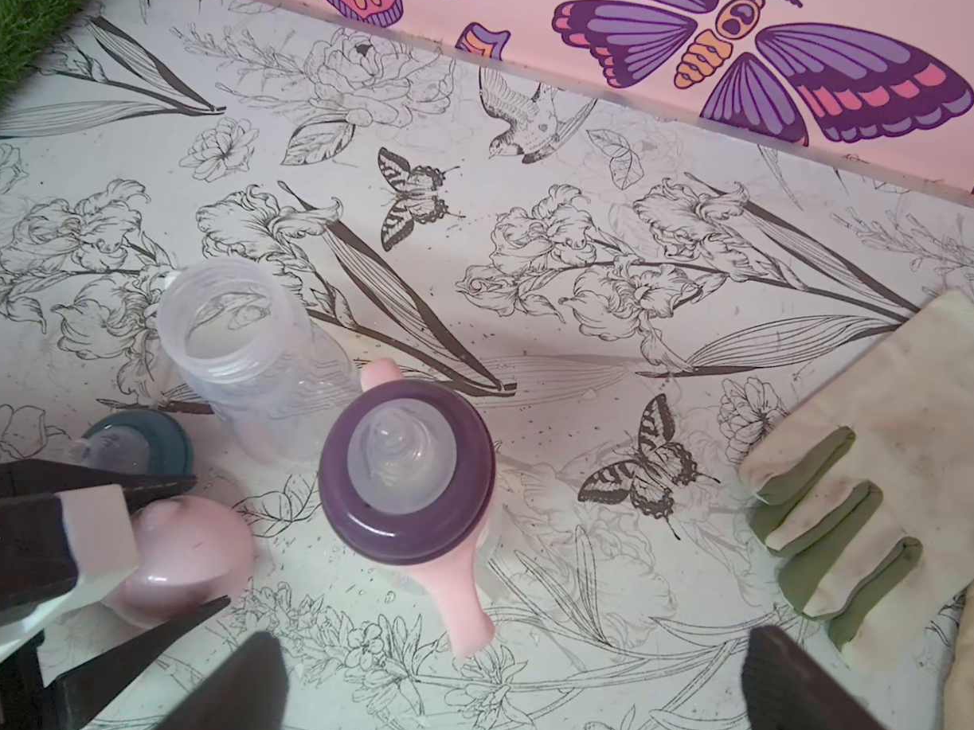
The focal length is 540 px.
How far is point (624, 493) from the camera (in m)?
0.346
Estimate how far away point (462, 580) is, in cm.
20.9
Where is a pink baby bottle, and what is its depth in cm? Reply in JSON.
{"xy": [408, 456], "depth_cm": 19.3}
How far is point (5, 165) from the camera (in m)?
0.427
